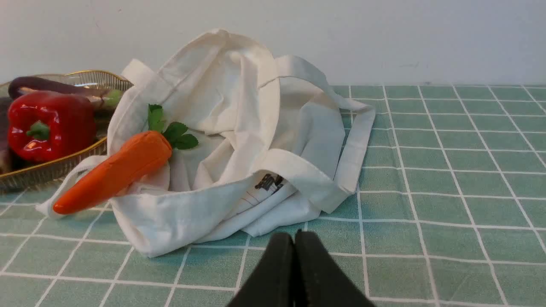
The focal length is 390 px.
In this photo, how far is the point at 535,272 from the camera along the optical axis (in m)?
0.298

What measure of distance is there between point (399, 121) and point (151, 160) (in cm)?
30.5

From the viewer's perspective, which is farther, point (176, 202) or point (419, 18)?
point (419, 18)

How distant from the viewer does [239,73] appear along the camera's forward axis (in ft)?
1.408

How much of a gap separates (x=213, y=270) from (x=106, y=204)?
13.2cm

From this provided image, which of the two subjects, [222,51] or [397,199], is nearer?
[397,199]

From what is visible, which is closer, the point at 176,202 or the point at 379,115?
the point at 176,202

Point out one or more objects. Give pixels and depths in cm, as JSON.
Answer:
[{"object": "bag", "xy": [239, 127], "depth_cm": 37.2}]

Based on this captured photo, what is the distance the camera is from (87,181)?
26.7 centimetres

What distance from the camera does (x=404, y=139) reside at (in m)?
0.451

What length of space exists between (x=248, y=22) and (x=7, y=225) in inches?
14.57

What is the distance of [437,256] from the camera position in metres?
0.311

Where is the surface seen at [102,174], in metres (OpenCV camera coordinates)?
(-0.122, 0.012, 0.278)

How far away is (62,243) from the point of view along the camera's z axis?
12.66 inches

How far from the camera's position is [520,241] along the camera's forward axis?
1.059 ft

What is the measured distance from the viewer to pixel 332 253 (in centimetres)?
31.4

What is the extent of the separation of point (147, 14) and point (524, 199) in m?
0.500

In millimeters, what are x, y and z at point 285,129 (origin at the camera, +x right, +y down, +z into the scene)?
(14, -31, 423)
